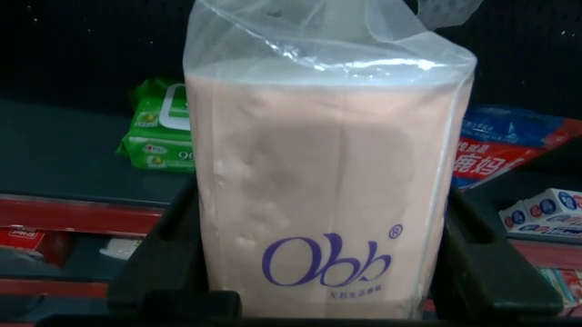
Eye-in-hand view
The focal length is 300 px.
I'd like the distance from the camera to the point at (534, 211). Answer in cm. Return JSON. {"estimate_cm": 42.7}
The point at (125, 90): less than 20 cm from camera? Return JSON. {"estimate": false}
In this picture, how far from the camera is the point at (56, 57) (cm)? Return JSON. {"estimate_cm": 36.7}
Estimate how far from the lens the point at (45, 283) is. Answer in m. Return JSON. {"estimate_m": 0.660}
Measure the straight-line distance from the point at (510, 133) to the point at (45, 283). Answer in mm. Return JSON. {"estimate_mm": 911}
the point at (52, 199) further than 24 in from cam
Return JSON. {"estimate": false}
